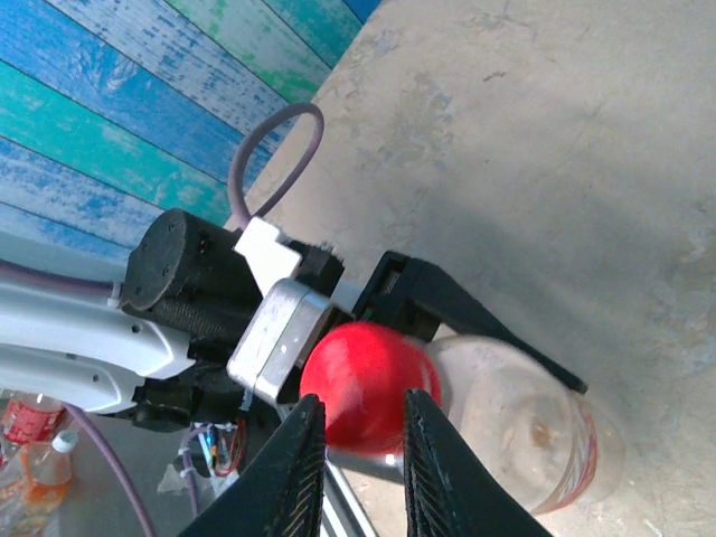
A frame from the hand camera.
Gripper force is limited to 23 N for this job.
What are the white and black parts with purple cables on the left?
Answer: They look like part of a robot arm with its gripper.
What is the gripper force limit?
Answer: 23 N
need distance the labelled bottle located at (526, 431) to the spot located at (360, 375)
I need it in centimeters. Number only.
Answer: 8.3
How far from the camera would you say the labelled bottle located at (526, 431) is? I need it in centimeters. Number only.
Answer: 15.5
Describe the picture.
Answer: A white and black robot arm is beside a shiny red rounded object and a translucent container on a mottled grey surface, with painted planks and plastic bottles at the left.
